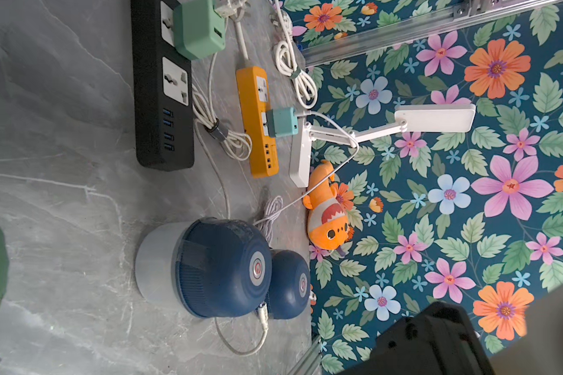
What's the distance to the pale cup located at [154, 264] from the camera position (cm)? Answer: ~26.1cm
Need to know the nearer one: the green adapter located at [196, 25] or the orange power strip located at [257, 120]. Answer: the green adapter
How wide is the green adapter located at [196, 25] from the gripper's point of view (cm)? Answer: ~5.2cm
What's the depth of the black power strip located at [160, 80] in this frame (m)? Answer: ~0.272m
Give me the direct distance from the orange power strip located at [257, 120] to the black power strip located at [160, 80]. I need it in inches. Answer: ~8.0in
